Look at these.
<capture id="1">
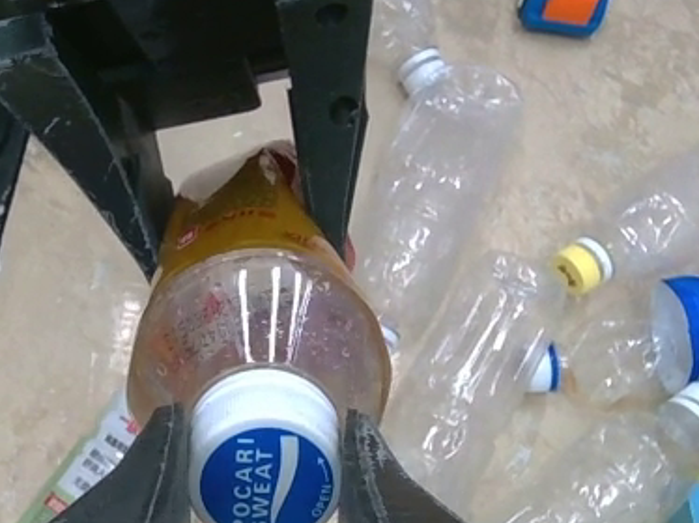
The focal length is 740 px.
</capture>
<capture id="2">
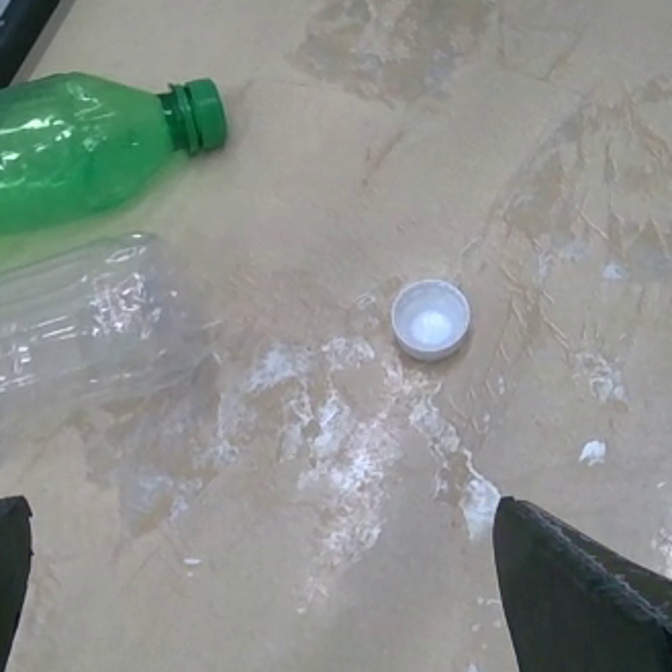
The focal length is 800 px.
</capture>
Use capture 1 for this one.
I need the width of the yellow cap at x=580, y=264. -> 1.1 inches
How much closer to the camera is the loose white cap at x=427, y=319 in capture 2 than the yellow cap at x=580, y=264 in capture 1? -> 4.3 inches
